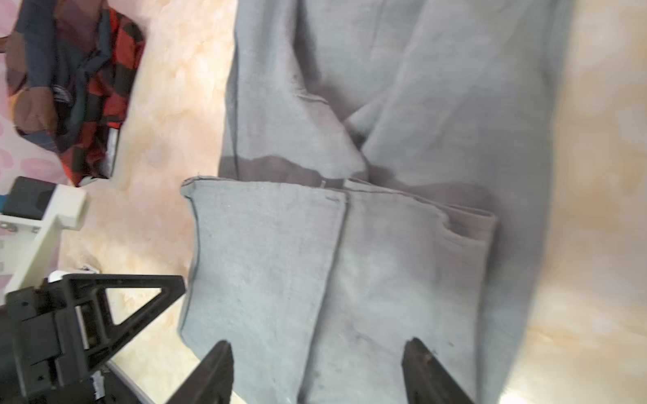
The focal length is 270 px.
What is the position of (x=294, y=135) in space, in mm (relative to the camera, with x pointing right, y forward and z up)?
(-24, 223, 51)

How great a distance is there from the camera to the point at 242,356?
221 millimetres

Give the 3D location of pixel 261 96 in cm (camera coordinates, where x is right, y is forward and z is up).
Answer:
(-5.8, 25.4, 9.3)

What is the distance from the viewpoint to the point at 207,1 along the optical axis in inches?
12.49

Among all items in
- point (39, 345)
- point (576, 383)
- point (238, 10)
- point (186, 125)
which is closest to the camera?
point (576, 383)

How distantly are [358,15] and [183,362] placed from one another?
37.0 cm

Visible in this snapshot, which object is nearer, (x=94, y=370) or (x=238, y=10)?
(x=94, y=370)

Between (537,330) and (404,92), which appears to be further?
(404,92)

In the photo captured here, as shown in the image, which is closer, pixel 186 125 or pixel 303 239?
pixel 303 239

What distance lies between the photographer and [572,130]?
0.150m

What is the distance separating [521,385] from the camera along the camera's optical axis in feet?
0.512

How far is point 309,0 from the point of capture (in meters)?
0.237

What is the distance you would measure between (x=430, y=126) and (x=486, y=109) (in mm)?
32

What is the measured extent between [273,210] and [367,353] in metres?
0.109

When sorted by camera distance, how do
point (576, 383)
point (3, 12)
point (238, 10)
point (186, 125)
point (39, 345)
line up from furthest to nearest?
1. point (3, 12)
2. point (186, 125)
3. point (238, 10)
4. point (39, 345)
5. point (576, 383)

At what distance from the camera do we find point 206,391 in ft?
0.235

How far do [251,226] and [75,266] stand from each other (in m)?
0.473

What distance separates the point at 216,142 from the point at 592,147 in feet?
0.982

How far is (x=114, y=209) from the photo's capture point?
407mm

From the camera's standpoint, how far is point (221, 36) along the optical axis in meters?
0.300

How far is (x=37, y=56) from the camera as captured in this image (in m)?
0.331

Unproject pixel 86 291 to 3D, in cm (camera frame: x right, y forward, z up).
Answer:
(-16.8, 18.9, -5.9)

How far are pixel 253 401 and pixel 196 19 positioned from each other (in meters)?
0.385
